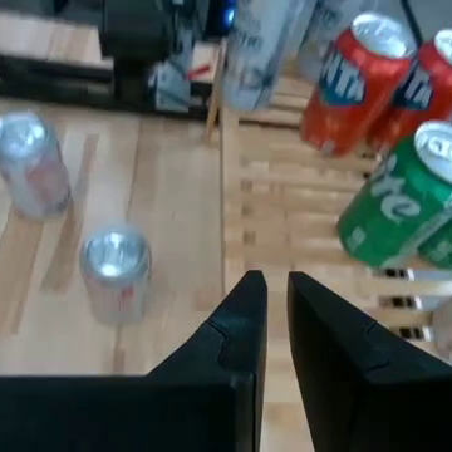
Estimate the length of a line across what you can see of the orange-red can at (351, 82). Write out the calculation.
Actual span ≈ 6.4 cm
Endpoints: (323, 64), (385, 104)
Apparent span = √((385 − 323)² + (104 − 64)²) = 74 px
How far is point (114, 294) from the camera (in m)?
0.371
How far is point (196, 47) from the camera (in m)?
0.706
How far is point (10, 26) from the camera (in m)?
0.643
